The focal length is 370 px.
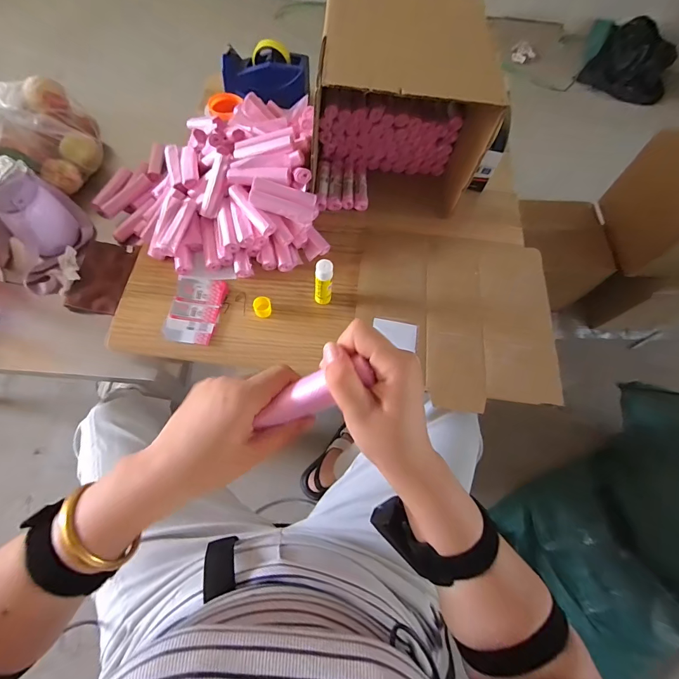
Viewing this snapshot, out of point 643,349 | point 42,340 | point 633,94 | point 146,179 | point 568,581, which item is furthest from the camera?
point 633,94

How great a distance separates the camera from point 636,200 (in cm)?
107.6

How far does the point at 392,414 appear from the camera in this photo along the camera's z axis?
26.1cm

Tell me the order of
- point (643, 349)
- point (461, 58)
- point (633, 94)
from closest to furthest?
point (461, 58) < point (643, 349) < point (633, 94)

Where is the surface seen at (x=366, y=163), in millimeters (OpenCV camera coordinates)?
(60, -391, 812)

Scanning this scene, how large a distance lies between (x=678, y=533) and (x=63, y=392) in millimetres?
1592

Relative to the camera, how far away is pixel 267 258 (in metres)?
0.704

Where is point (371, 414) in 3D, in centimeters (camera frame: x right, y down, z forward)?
(2.2, 5.2, 26.1)

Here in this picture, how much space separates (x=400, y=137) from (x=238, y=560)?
2.565ft

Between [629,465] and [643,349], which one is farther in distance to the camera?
[643,349]

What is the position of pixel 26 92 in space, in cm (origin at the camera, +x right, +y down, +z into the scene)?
(-65.9, -52.1, 73.8)

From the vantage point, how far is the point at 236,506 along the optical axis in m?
0.588

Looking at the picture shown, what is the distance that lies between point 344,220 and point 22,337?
68.9 cm

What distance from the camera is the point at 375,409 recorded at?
10.39 inches

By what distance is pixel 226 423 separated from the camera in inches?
10.59

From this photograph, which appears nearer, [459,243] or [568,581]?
[459,243]

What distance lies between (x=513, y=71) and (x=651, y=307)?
1.461m

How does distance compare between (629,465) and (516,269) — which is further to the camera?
(629,465)

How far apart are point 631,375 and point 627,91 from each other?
1491mm

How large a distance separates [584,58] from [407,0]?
1.851m

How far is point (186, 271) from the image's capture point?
0.690 m

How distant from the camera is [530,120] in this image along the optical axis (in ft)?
6.457

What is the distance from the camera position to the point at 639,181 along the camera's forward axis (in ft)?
3.500
